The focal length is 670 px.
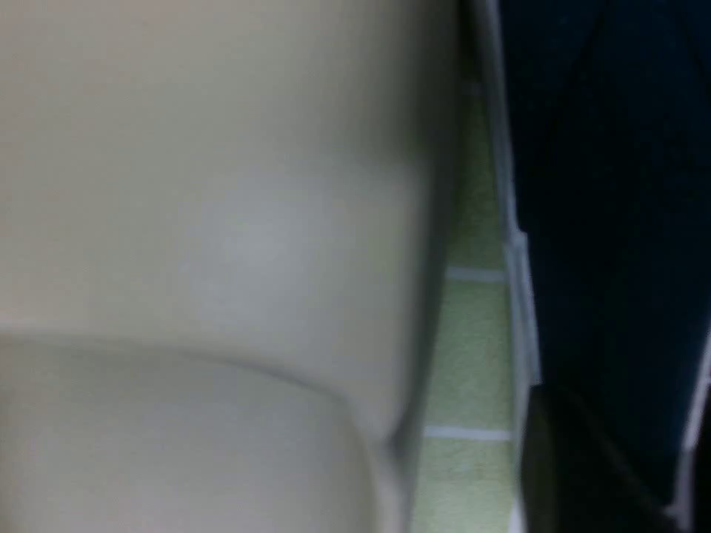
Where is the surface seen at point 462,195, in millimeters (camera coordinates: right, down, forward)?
(22, -15, 140)

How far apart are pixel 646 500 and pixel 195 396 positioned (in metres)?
0.082

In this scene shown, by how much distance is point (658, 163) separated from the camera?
0.292 feet

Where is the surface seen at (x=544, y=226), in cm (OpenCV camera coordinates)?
(3.2, -0.7, 11.3)

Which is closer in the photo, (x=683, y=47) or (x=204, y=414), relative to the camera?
(x=683, y=47)

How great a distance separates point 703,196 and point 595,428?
38 millimetres

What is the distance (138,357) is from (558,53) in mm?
92

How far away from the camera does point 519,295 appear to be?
0.145m

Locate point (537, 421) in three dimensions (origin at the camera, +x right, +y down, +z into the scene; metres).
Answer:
(0.028, 0.024, 0.102)

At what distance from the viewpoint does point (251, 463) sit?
0.135 meters

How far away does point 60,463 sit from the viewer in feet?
0.432

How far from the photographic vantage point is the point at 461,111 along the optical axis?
0.440ft

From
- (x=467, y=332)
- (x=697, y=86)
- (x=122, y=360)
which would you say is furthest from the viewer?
(x=467, y=332)

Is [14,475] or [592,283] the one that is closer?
[592,283]

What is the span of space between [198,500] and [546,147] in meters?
0.097

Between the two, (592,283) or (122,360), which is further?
(122,360)

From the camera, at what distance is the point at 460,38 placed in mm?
128

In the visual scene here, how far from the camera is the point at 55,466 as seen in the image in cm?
13.2

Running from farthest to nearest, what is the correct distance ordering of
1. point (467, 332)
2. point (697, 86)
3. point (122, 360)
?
point (467, 332), point (122, 360), point (697, 86)

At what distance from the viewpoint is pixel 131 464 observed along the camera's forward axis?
0.134m

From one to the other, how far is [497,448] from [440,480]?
0.051ft

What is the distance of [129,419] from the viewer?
0.428ft

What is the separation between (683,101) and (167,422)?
0.104 meters
